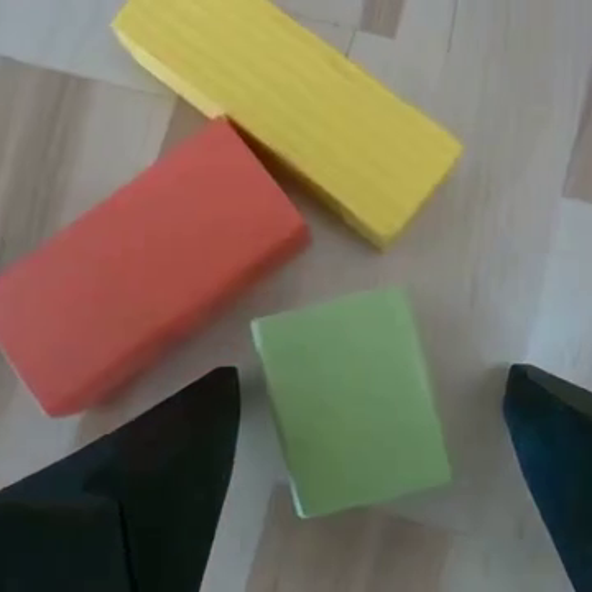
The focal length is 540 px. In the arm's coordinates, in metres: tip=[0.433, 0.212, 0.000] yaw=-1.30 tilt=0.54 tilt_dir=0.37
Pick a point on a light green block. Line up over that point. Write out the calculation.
Light green block: pixel (352, 400)
Going straight down, the gripper lands at: (375, 391)
Gap right in the picture ≈ -0.005 m
Gap up in the picture ≈ -0.002 m
Picture right, in the arm's axes = (cos(yaw), sin(yaw)) = (cos(-1.30), sin(-1.30)) = (0.267, -0.964)
Picture up, in the arm's axes = (-sin(yaw), cos(yaw)) = (0.964, 0.267)
Move = gap right × picture right + gap up × picture up = -0.005 × (0.267, -0.964) + (-0.002) × (0.964, 0.267) = (-0.003, 0.004) m
New position = tip + move = (0.433, 0.212) + (-0.003, 0.004) = (0.430, 0.216) m
Distance to move = √((-0.003)² + 0.004²) = 0.005 m
Lined up to begin with (within 0.02 m)? 0.005 < 0.02, so yes
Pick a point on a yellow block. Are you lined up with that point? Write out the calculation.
Yellow block: pixel (286, 107)
Going straight down, the gripper lands at: (375, 391)
Gap right in the picture ≈ -0.016 m
Gap up in the picture ≈ 0.054 m
Picture right, in the arm's axes = (cos(yaw), sin(yaw)) = (cos(-1.30), sin(-1.30)) = (0.267, -0.964)
Picture up, in the arm's axes = (-sin(yaw), cos(yaw)) = (0.964, 0.267)
Move = gap right × picture right + gap up × picture up = -0.016 × (0.267, -0.964) + 0.054 × (0.964, 0.267) = (0.048, 0.030) m
New position = tip + move = (0.433, 0.212) + (0.048, 0.030) = (0.481, 0.242) m
Distance to move = √(0.048² + 0.030²) = 0.057 m
Lined up (within 0.02 m)? 0.057 ≥ 0.02, so no
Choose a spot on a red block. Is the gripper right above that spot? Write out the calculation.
Red block: pixel (138, 262)
Going straight down, the gripper lands at: (375, 391)
Gap right in the picture ≈ -0.044 m
Gap up in the picture ≈ 0.024 m
Picture right, in the arm's axes = (cos(yaw), sin(yaw)) = (cos(-1.30), sin(-1.30)) = (0.267, -0.964)
Picture up, in the arm's axes = (-sin(yaw), cos(yaw)) = (0.964, 0.267)
Move = gap right × picture right + gap up × picture up = -0.044 × (0.267, -0.964) + 0.024 × (0.964, 0.267) = (0.011, 0.049) m
New position = tip + move = (0.433, 0.212) + (0.011, 0.049) = (0.444, 0.261) m
Distance to move = √(0.011² + 0.049²) = 0.050 m
Lined up (within 0.02 m)? 0.050 ≥ 0.02, so no
